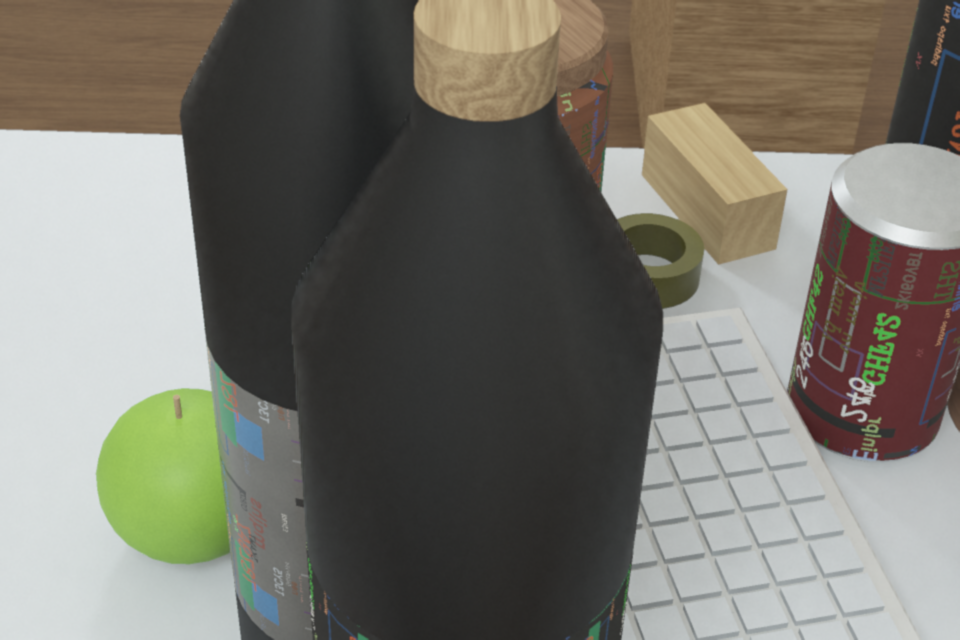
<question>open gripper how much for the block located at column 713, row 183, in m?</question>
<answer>0.049m</answer>
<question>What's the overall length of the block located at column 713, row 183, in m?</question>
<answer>0.091m</answer>
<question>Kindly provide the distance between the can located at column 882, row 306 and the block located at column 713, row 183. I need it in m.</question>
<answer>0.162m</answer>
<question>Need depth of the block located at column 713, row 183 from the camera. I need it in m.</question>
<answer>0.748m</answer>
